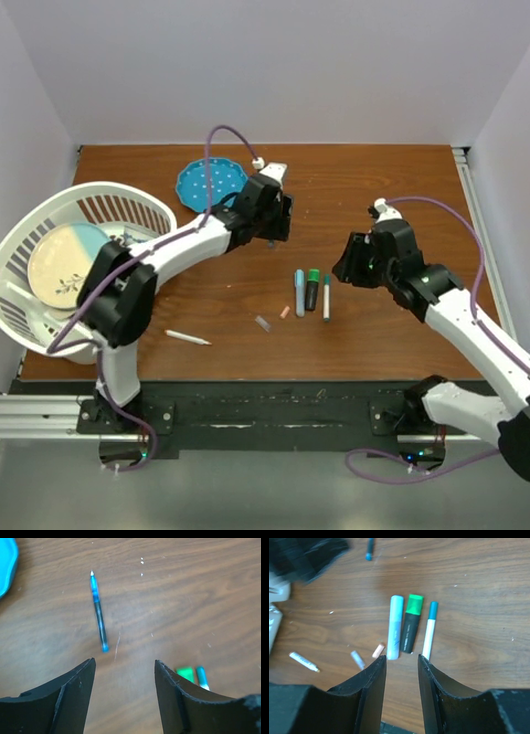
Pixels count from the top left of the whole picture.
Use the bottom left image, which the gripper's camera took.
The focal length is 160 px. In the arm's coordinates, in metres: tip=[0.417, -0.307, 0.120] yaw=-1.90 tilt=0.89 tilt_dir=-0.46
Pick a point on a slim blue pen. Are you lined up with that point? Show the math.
Slim blue pen: at (97, 611)
Spot straight below the gripper: (116, 655)
Gap right in the picture ≈ -0.028 m
Gap up in the picture ≈ 0.064 m
Picture right, in the arm's axes = (cos(yaw), sin(yaw)) = (cos(-1.90), sin(-1.90)) = (-0.323, -0.946)
Picture up, in the arm's axes = (-sin(yaw), cos(yaw)) = (0.946, -0.323)
Move = gap right × picture right + gap up × picture up = -0.028 × (-0.323, -0.946) + 0.064 × (0.946, -0.323) = (0.070, 0.006) m
New position = tip + move = (0.417, -0.307) + (0.070, 0.006) = (0.487, -0.301) m
Length of the move = √(0.070² + 0.006²) = 0.070 m
Lined up (within 0.02 m)? 0.070 ≥ 0.02, so no
